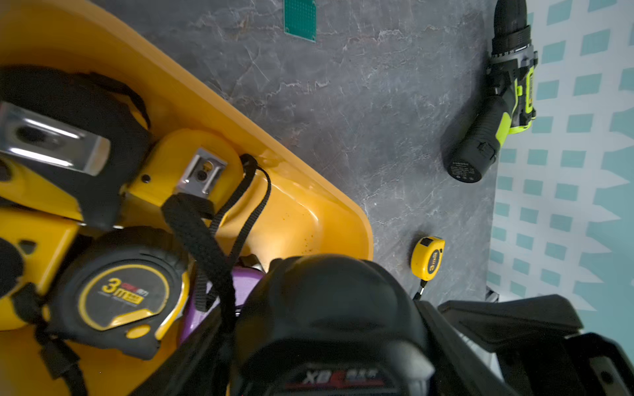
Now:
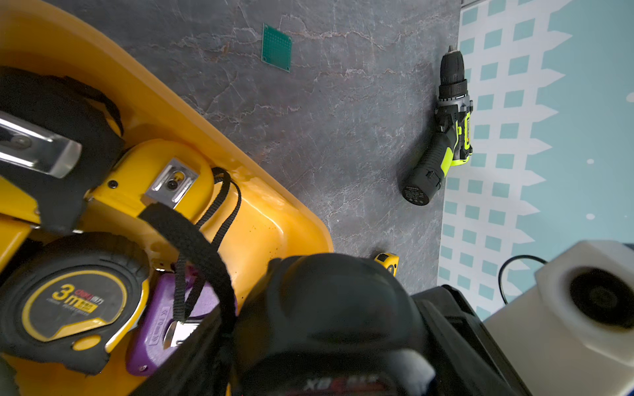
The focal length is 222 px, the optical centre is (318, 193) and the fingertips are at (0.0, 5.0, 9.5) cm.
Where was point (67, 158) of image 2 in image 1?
[98, 155]
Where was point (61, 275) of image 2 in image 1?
[108, 269]
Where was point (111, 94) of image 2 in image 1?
[134, 85]
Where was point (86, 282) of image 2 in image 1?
[130, 276]
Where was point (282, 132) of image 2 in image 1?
[310, 111]
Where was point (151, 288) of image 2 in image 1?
[191, 280]
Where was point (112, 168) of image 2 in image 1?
[142, 162]
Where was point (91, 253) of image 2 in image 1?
[132, 248]
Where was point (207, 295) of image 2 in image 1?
[245, 284]
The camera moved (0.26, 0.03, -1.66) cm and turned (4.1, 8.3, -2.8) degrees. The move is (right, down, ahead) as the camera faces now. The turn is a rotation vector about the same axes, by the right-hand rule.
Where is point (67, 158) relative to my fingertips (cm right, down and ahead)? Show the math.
Match in image 1: (98, 155)
Lens distortion: small
With the camera's turn undone = (98, 155) rotated by (-4.1, -8.3, 2.8) degrees = (29, 153)
Parallax in x = 29 − 67 = -38 px
Pixels from centre = 29 − 318 = -289 px
Depth = (focal length × move right − pixels from centre × move ahead) / parallax = (222 × 0.26 − (-289) × (-1.66)) / (-38) = (57.72 − 479.74) / (-38) = -422.02 / (-38) = 11.1 cm
Right of the camera ≈ -12.6 cm
Down from the camera ≈ -1.6 cm
Offset = (right, down, depth) − fingertips = (-12.6, -1.6, 11.1) − (0.0, 5.0, 9.5) = (-12.6, -6.6, 1.6) cm
Between the fingers? no
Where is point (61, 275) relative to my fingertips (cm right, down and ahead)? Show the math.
Match in image 1: (108, 269)
Lens distortion: small
With the camera's turn undone = (108, 269) rotated by (-4.1, -8.3, 2.8) degrees = (24, 289)
Parallax in x = 24 − 61 = -37 px
Pixels from centre = 24 − 318 = -294 px
Depth = (focal length × move right − pixels from centre × move ahead) / parallax = (222 × 0.26 − (-294) × (-1.66)) / (-37) = (57.72 − 488.04) / (-37) = -430.32 / (-37) = 11.6 cm
Right of the camera ≈ -13.5 cm
Down from the camera ≈ 4.0 cm
Offset = (right, down, depth) − fingertips = (-13.5, 4.0, 11.6) − (0.0, 5.0, 9.5) = (-13.5, -1.0, 2.1) cm
Between the fingers? no
